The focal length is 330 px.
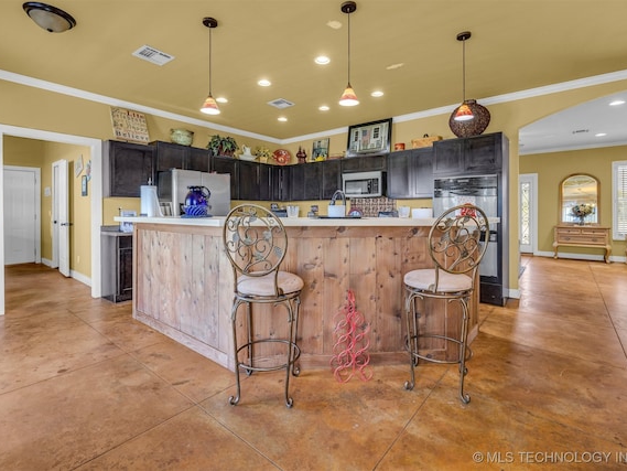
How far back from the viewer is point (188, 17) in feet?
9.02

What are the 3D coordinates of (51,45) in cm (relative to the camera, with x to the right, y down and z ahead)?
(-251, -182, 321)

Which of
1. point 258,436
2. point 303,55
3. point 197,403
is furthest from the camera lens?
point 303,55

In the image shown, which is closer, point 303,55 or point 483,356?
point 483,356

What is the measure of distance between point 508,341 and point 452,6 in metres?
2.89

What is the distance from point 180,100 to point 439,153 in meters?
3.79

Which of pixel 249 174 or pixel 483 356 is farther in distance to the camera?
pixel 249 174

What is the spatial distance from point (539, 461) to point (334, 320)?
4.46 ft

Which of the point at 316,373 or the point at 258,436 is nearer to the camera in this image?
the point at 258,436

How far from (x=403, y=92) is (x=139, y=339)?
13.8 feet

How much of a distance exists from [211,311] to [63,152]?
18.4 feet

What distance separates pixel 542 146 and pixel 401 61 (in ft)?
21.2

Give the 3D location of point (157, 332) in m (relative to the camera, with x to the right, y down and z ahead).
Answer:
(-1.51, 0.94, 3.20)

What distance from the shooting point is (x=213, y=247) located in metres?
2.51

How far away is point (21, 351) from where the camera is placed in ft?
9.21

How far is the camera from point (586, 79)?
3859 mm

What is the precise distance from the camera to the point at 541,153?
8.47 meters

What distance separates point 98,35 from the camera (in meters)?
3.04

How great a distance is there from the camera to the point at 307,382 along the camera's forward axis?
224 centimetres

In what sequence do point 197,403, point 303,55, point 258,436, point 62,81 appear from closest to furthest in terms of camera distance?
point 258,436 < point 197,403 < point 303,55 < point 62,81

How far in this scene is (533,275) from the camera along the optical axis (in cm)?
611

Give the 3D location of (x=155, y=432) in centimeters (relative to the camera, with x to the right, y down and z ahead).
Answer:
(-83, 104, 174)

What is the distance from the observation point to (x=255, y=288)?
1994mm
